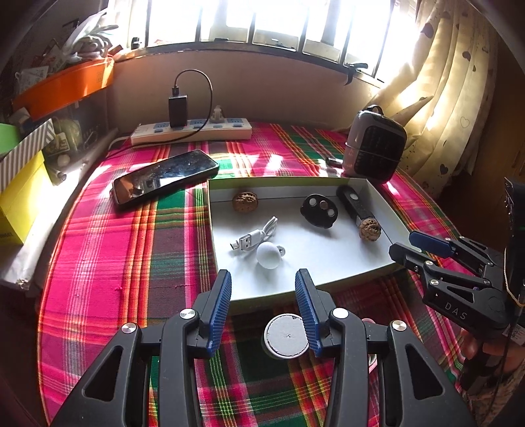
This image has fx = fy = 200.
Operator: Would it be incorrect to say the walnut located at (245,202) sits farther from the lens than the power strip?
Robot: Yes
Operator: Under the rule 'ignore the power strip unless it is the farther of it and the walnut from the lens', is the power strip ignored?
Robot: No
